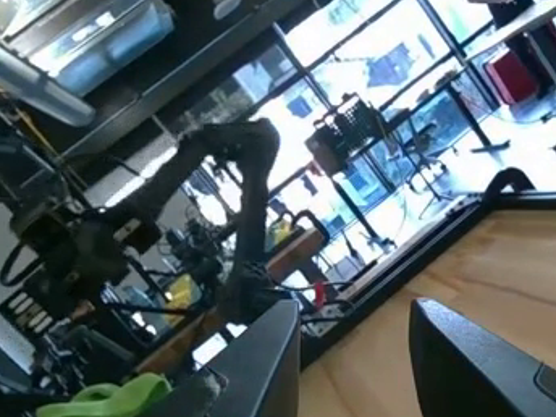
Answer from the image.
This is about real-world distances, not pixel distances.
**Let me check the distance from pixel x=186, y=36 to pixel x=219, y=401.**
~470.3 cm

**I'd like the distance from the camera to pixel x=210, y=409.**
~6.2 cm

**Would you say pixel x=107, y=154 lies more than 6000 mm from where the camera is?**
No

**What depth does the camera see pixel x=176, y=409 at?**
~6.2 cm

